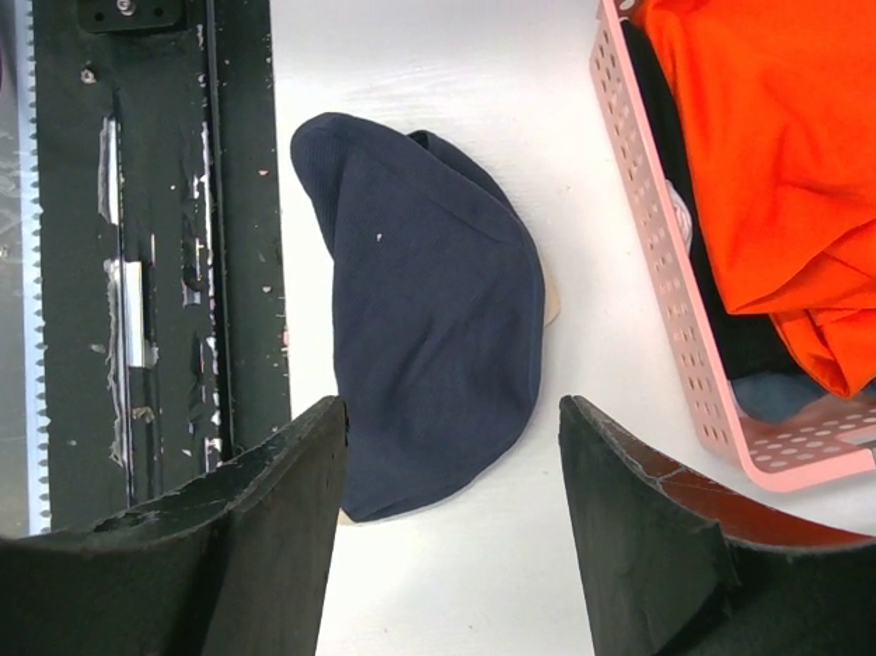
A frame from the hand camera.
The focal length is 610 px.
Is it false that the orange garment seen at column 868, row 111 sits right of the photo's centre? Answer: no
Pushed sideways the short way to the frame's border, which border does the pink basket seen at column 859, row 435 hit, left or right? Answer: right
